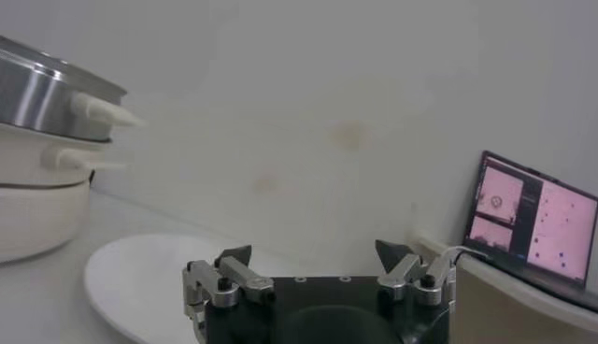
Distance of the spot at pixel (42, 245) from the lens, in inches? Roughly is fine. ~14 inches.
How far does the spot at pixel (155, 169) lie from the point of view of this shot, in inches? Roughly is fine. ~27 inches.
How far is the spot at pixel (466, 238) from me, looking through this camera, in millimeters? ~742 millimeters.
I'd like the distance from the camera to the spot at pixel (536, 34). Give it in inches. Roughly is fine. ~31 inches.
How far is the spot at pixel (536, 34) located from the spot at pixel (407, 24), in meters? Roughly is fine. ~0.35 meters.
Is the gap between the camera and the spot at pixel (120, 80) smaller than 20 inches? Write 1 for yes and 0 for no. 0
